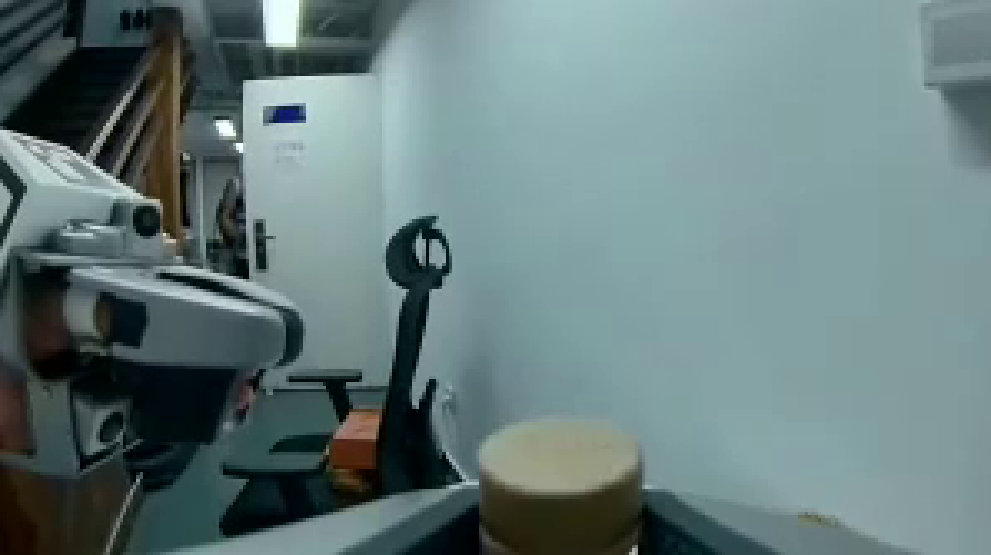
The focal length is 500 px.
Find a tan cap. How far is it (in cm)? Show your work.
Pixel: (566, 480)
Edge pixels: (480, 491), (640, 491)
Span in the image = 640 − 480 = 160 px
Real span ≈ 3.1 cm
Distance from the camera = focal length × real span / span in the image = 500 × 3.1 / 160 = 9.7 cm
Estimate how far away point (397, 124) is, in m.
2.615
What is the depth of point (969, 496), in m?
0.417
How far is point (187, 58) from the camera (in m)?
3.118
